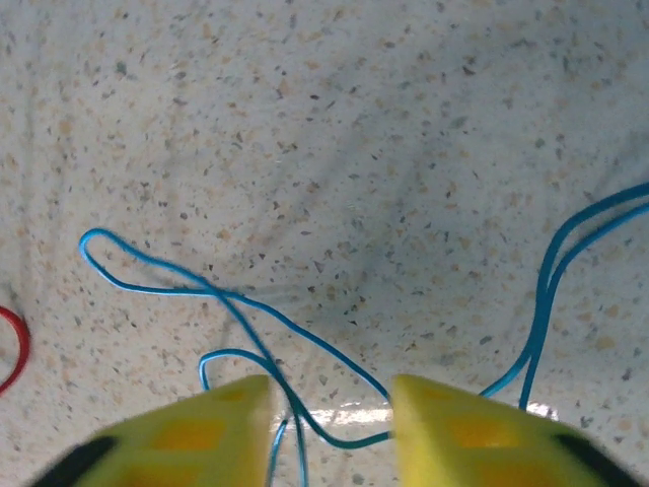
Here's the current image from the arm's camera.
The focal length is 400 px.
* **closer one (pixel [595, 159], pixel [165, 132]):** Pixel [595, 159]
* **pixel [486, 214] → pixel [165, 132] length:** 9.5 cm
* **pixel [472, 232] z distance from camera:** 10.6 cm
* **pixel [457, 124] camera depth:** 10.2 cm
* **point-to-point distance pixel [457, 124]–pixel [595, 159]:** 3.5 cm
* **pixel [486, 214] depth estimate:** 10.4 cm
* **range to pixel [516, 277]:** 10.5 cm
